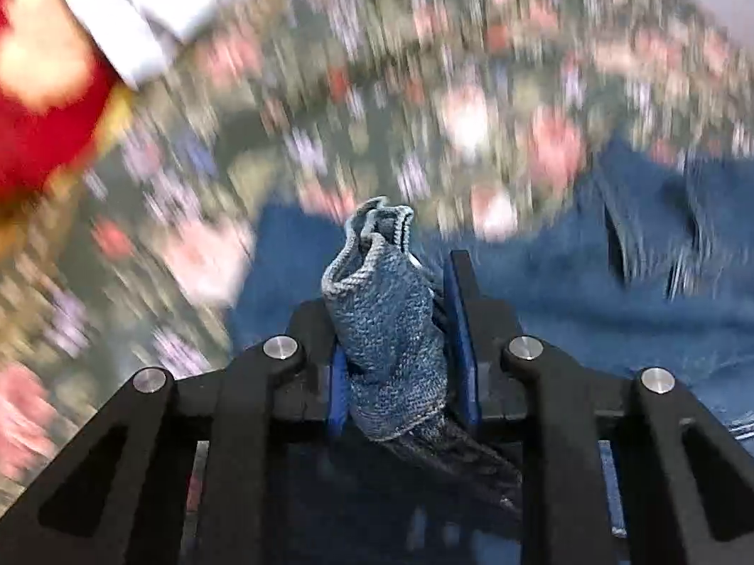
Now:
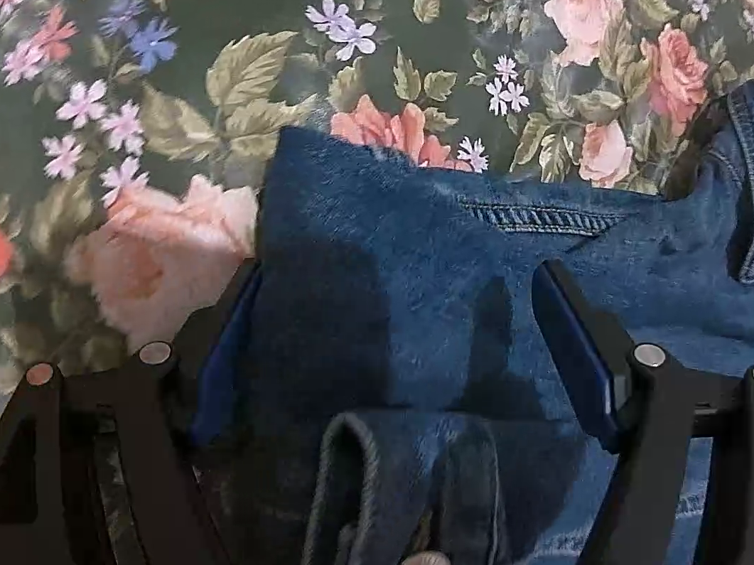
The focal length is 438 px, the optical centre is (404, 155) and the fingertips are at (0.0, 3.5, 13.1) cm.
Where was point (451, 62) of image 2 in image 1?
[376, 168]
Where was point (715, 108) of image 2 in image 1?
[589, 163]
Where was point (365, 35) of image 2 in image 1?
[319, 153]
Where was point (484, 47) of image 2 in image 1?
[397, 155]
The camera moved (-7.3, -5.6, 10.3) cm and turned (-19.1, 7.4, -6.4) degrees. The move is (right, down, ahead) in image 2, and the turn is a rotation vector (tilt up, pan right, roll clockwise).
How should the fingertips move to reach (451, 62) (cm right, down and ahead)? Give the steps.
In image 1: (376, 168)
Lens distortion: small
Without the rotation = (376, 168) rotated by (19.1, -7.4, 6.4) degrees = (322, 10)
Shift in x = 322 - 451 = -129 px
Pixels from centre = 322 - 404 = -82 px
Depth = (focal length × move right - pixels from centre × move ahead) / shift = (438 × (-7.3) - (-82) × 10.3) / (-129) = (-3197.4 - (-844.6)) / (-129) = -2352.8 / (-129) = 18.2 cm
Right of the camera = (x - centre x) × depth / focal length = (451 - 404) × 18.2 / 438 = 2.0 cm
Down from the camera = (y - centre y) × depth / focal length = (62 - 155) × 18.2 / 438 = -3.9 cm
Offset = (right, down, depth) - fingertips = (2.0, -3.9, 18.2) - (0.0, 3.5, 13.1) = (2.0, -7.4, 5.1) cm
Would the fingertips close on that exact spot? no
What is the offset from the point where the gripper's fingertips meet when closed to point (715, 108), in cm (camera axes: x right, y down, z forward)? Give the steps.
In image 1: (589, 163)
Lens distortion: too large to triangulate
Depth ≈ 19.6 cm
Right of the camera ≈ 17.2 cm
Down from the camera ≈ -2.6 cm
Offset = (right, down, depth) - fingertips = (17.2, -2.6, 19.6) - (0.0, 3.5, 13.1) = (17.2, -6.1, 6.5) cm
Would the fingertips close on that exact spot? no
